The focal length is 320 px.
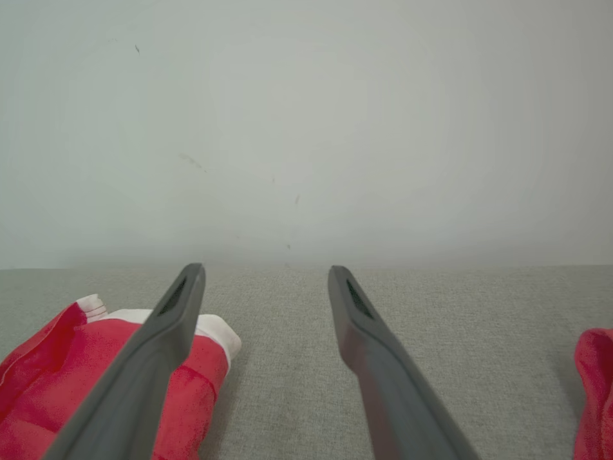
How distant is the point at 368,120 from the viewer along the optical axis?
429mm

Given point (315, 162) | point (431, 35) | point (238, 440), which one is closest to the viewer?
point (238, 440)

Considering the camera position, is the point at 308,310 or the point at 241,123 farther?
the point at 241,123

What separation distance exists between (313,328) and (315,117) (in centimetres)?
29.3

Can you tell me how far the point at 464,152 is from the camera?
428 mm

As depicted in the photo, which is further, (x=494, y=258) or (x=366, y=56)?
(x=494, y=258)

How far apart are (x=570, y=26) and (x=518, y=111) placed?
0.09m

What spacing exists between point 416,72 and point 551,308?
0.938 feet

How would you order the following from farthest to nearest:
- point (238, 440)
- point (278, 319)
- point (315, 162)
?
point (315, 162)
point (278, 319)
point (238, 440)

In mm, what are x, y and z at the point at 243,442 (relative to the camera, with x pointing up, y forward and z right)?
(-137, 189, -41)

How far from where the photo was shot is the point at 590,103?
37.5 cm

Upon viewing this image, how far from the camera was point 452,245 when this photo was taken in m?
0.50

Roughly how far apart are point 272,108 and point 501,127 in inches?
11.19

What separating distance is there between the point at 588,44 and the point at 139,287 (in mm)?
560

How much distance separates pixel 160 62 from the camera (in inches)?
17.17

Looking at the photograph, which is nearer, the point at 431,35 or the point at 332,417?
the point at 332,417

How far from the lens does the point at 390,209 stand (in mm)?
490

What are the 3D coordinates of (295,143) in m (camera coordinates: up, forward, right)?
(0.123, 0.464, -0.019)

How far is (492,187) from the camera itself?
0.44m

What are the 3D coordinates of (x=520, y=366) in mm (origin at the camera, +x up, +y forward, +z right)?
(-90, 213, 139)

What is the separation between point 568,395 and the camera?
19.3cm

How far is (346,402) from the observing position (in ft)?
0.67

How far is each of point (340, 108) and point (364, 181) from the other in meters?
0.10
